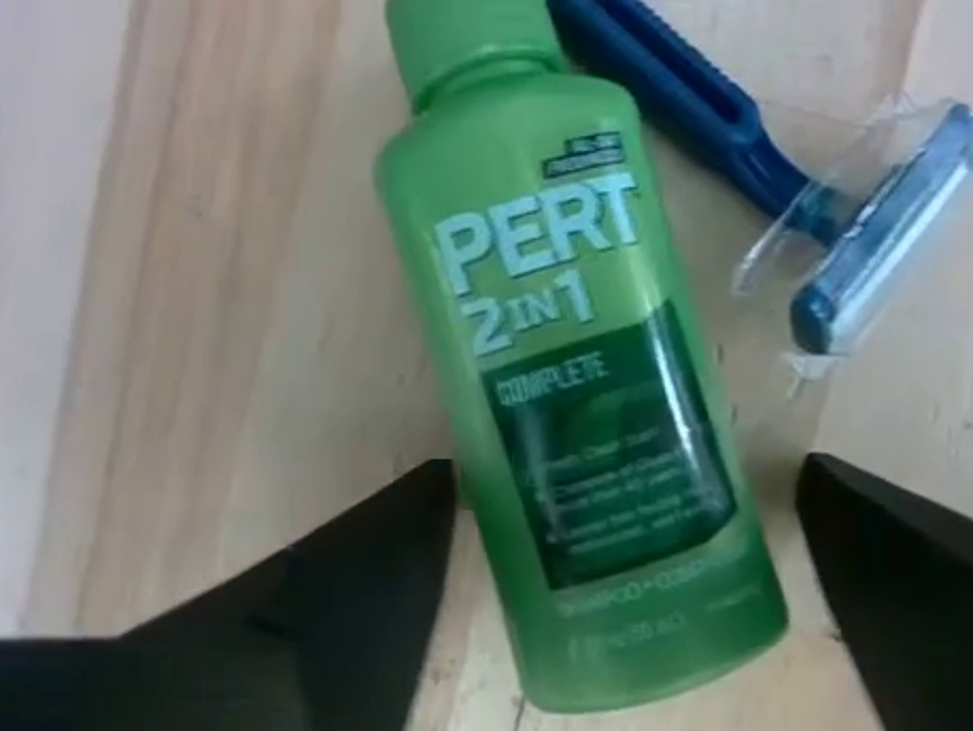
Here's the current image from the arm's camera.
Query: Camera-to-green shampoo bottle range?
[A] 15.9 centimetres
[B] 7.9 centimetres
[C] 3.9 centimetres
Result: [B]
